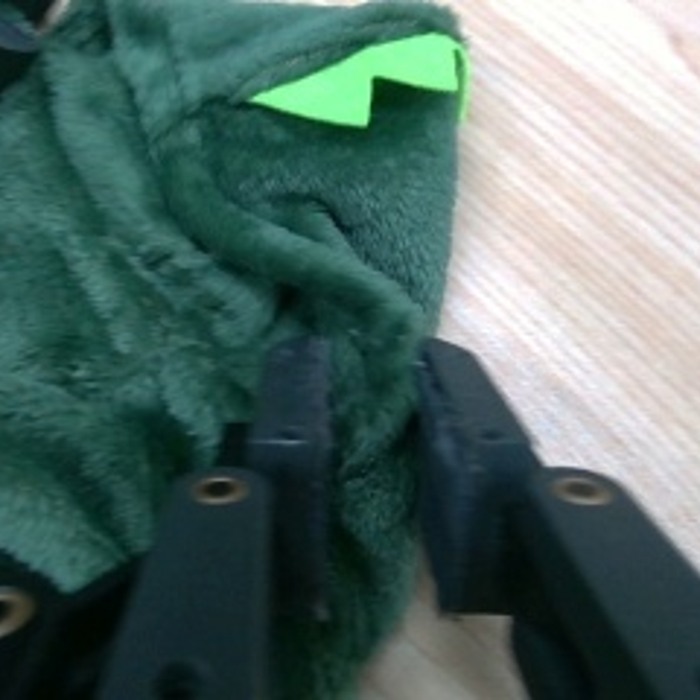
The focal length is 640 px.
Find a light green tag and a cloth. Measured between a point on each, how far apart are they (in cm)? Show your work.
Light green tag: at (421, 62), depth ~ 9.8 cm
Cloth: at (118, 226), depth ~ 10.4 cm
Gap across the image ~ 5.4 cm
Depth gap = 10.4 - 9.8 = 0.6 cm
Straight-line distance = sqrt(gap across the image**2 + depth gap**2) = sqrt(5.4**2 + 0.6**2) = 5.4 cm
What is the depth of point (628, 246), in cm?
12.4
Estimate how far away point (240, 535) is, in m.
0.06
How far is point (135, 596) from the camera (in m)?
0.05
